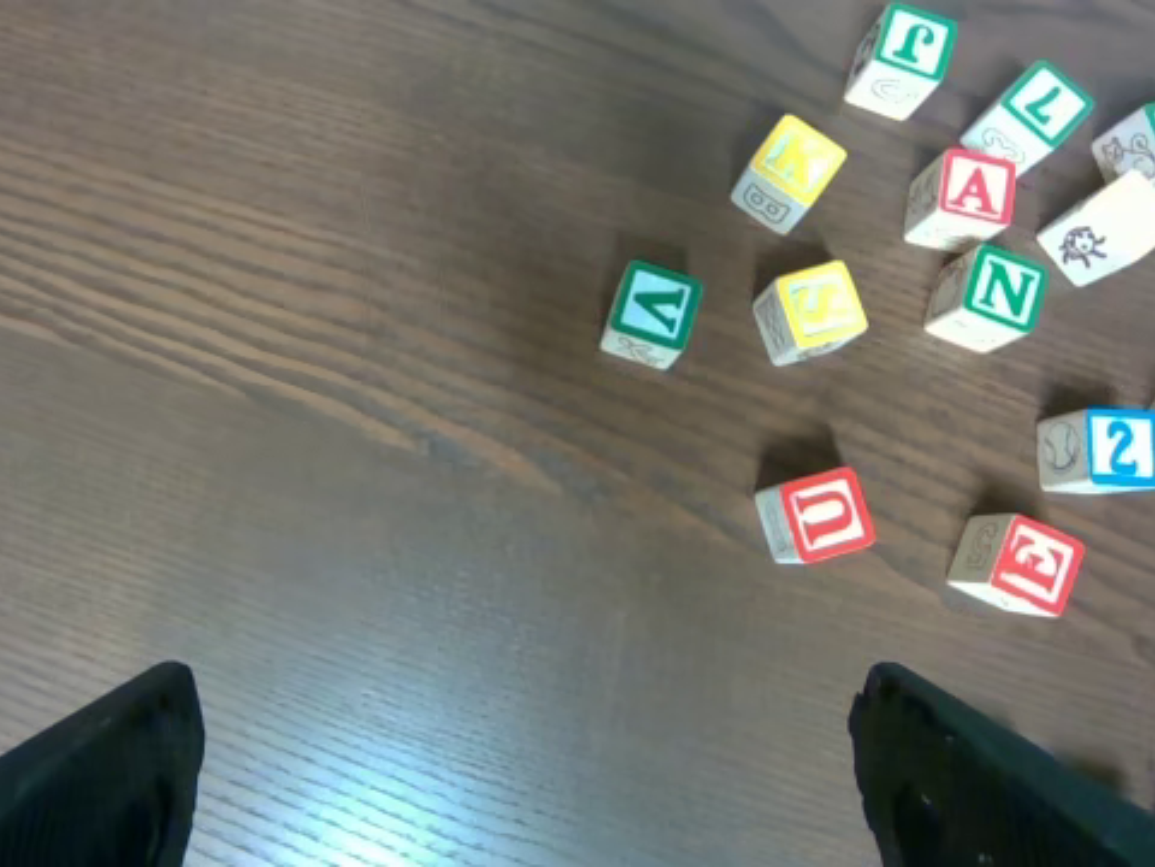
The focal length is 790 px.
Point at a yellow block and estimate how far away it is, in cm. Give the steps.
Position in the image: (800, 157)
Endpoints: (769, 139), (828, 180)
Apparent size = √((828 - 769)² + (180 - 139)²) = 72 px
Real size ≈ 2.9 cm
Distance = focal length × real size / apparent size = 790 × 2.9 / 72 = 31.8 cm
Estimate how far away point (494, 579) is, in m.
0.314
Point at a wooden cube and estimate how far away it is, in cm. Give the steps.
Position in the image: (816, 521)
Endpoints: (767, 533), (864, 504)
Apparent size = √((864 - 767)² + (533 - 504)²) = 101 px
Real size ≈ 3.7 cm
Distance = focal length × real size / apparent size = 790 × 3.7 / 101 = 28.9 cm
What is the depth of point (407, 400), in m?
0.325
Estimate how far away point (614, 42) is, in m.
0.352
